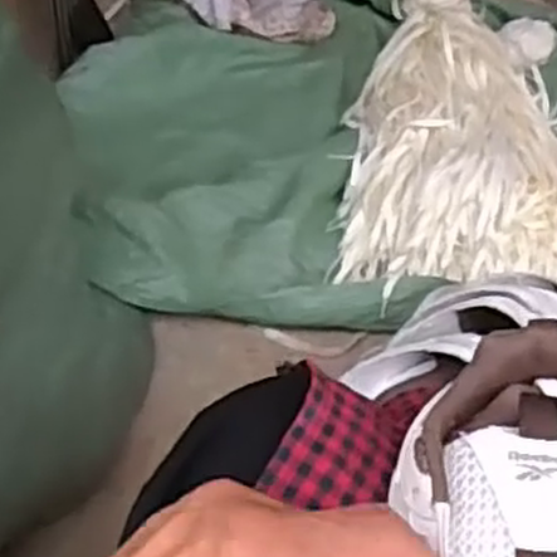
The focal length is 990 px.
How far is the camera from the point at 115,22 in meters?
1.360

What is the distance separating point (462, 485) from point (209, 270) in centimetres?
68.7

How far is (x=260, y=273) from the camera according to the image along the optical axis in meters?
1.013

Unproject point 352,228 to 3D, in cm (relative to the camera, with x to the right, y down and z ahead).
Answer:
(7.7, -5.2, 101.3)

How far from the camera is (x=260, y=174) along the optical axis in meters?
1.049

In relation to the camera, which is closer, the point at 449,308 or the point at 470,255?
the point at 449,308

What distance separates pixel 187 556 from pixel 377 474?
0.127 m

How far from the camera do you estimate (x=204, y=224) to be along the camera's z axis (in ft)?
3.326

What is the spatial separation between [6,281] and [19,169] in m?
0.085

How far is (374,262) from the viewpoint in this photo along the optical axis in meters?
0.987

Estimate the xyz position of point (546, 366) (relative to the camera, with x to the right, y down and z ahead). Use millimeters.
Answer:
(109, 36, 391)

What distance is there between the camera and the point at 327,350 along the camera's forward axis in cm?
96.6

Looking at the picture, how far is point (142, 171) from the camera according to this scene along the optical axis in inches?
42.40

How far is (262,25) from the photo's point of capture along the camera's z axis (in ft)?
4.349

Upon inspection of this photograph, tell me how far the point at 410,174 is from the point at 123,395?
38.6cm

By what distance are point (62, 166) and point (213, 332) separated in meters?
0.224

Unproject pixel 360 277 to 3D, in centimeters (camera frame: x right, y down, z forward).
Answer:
(8.3, -0.1, 98.6)

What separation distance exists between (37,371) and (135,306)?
182mm

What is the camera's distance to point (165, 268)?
968mm
